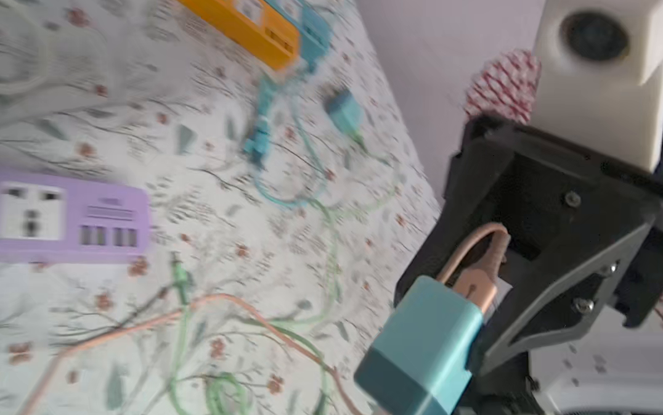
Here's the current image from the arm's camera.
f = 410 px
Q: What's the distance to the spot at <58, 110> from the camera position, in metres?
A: 0.296m
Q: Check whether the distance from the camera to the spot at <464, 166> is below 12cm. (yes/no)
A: no
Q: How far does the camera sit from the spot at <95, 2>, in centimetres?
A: 33.8cm
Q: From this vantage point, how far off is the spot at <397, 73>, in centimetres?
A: 73.6cm
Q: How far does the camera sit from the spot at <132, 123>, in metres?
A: 0.337m
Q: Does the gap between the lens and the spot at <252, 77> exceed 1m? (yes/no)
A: no
